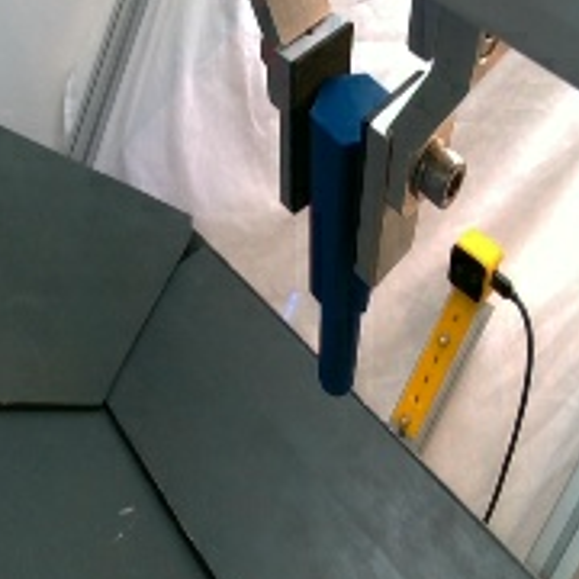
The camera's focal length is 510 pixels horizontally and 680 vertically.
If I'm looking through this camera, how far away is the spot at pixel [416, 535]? 17.5 in
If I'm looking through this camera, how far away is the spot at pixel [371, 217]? 4.7 in
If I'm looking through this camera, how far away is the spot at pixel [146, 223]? 25.2 in
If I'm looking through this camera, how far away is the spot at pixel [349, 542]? 17.6 in
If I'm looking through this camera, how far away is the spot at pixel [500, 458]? 20.5 in
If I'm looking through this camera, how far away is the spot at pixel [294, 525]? 18.1 in
